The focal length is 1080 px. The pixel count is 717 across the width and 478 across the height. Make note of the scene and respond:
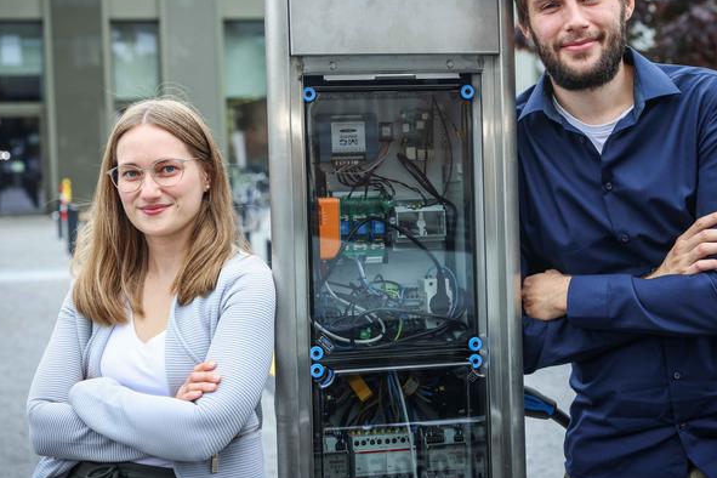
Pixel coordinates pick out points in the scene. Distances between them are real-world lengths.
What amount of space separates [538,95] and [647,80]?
0.29m

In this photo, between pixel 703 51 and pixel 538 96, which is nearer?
pixel 538 96

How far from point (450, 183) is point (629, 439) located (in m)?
0.91

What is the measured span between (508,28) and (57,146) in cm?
2561

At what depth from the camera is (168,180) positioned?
2779mm

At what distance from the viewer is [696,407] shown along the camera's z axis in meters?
2.46

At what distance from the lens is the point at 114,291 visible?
2.80 metres

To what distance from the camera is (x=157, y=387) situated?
267 centimetres

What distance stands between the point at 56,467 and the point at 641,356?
1453 millimetres

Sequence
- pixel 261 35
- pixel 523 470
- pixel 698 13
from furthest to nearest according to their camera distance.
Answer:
pixel 261 35, pixel 698 13, pixel 523 470

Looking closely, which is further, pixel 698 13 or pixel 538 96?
pixel 698 13

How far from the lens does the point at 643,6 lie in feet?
27.1

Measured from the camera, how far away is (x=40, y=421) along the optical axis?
266 cm

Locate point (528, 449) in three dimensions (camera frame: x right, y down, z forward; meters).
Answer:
(0.92, 1.14, 5.84)

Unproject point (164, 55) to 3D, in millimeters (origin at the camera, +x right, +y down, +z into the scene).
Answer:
(-4874, -4618, 27136)

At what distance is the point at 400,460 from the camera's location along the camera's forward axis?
10.4 feet

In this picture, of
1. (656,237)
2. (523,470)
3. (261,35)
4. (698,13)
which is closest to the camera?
(656,237)

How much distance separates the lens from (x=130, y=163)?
2.79 metres

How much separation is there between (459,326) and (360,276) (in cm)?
32

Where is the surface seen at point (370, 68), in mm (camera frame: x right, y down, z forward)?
(32, -446, 2811)

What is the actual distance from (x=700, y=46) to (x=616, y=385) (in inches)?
221

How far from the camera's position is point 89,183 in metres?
27.7

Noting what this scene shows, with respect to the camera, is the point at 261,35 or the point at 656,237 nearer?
the point at 656,237
